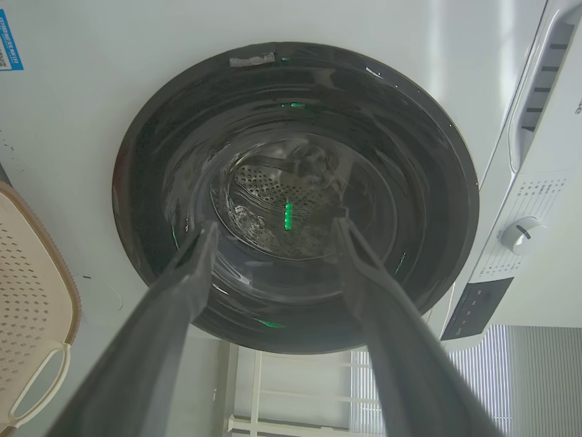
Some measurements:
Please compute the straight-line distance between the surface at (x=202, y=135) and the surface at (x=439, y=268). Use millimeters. About 371 millimeters.
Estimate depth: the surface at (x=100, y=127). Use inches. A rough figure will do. About 15 inches.
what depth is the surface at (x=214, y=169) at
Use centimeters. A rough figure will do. About 43 centimeters.
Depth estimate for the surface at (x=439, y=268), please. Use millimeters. About 430 millimeters.
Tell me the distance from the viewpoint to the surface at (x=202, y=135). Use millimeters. About 363 millimeters.
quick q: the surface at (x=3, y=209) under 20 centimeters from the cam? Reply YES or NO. NO.
